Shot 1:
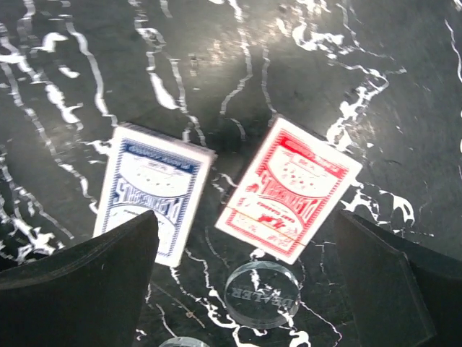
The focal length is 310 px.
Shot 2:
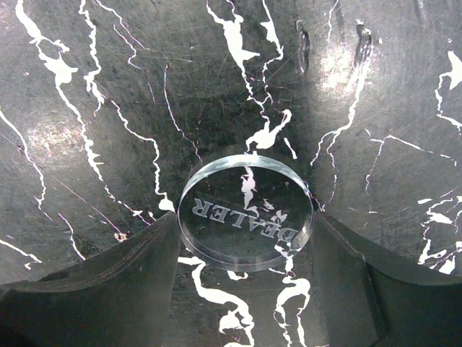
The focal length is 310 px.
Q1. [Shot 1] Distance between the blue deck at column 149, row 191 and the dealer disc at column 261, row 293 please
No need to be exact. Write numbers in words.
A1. twelve centimetres

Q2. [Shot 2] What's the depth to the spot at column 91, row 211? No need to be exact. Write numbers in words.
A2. fifteen centimetres

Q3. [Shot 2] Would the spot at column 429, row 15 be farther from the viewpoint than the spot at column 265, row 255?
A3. no

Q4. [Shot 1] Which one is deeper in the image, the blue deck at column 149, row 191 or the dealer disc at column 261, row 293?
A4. the dealer disc

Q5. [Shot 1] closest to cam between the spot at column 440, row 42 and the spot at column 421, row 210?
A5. the spot at column 440, row 42

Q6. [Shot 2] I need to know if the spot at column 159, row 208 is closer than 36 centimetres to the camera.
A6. yes

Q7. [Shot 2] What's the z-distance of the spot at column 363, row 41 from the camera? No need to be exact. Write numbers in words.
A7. eleven centimetres

